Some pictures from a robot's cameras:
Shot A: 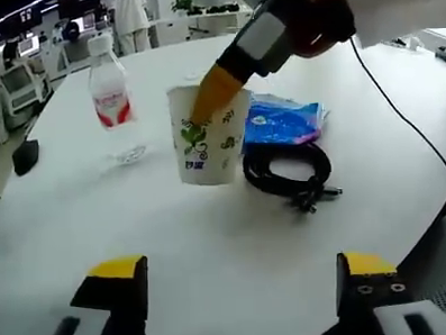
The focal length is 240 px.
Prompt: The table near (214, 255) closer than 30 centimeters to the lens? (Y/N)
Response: Y

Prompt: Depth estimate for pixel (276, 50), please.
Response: 14.3 centimeters

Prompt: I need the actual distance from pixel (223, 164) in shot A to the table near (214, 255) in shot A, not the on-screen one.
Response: 8.5 centimeters

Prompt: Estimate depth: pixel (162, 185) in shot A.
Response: 28.4 centimeters

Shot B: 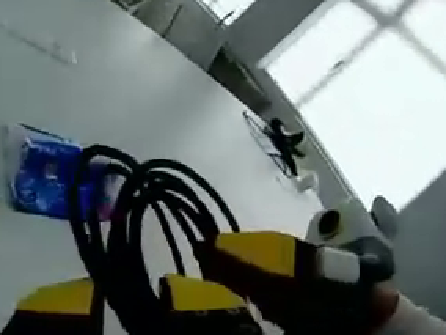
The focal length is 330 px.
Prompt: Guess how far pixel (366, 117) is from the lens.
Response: 232.3 centimeters

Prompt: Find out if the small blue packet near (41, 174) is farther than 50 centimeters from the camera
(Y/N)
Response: N

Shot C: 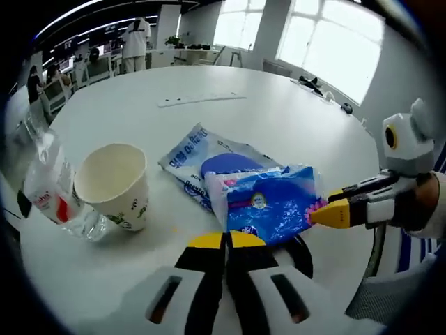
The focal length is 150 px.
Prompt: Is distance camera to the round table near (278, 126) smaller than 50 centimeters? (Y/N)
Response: Y

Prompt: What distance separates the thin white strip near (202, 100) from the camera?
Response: 38.6 centimeters

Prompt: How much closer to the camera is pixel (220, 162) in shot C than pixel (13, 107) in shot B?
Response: 9.6 centimeters

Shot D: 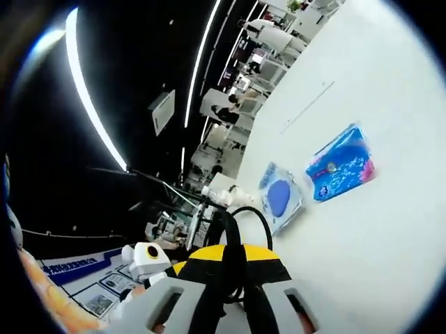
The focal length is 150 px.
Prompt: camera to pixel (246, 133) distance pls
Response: 420.8 centimeters

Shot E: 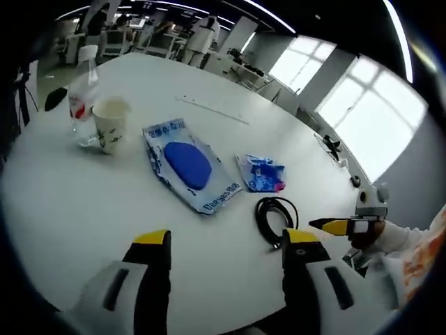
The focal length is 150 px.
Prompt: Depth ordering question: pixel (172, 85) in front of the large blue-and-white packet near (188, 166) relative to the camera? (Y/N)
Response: N

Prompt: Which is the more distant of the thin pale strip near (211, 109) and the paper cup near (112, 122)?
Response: The thin pale strip

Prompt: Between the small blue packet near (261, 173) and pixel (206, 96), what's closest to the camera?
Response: The small blue packet near (261, 173)

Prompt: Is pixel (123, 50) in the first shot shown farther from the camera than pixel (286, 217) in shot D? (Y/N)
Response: Y

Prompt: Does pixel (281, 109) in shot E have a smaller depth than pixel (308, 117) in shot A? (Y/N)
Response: N

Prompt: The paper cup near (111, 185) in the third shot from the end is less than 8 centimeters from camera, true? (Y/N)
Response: N

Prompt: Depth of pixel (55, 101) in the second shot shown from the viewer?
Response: 39.1 centimeters

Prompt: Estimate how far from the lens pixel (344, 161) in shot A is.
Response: 28.7 centimeters

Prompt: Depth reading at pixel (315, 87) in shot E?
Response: 232.5 centimeters

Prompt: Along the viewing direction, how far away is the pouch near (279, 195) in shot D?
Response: 34.5 centimeters

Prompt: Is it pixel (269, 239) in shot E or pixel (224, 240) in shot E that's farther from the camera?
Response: Pixel (269, 239) in shot E

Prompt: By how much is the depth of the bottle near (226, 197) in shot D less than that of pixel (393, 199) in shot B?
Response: 155.3 centimeters

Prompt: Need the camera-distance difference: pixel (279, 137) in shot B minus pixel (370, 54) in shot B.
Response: -74.0 centimeters

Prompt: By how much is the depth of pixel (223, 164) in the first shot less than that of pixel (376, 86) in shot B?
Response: 212.8 centimeters

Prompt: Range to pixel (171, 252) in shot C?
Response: 13.1 centimeters

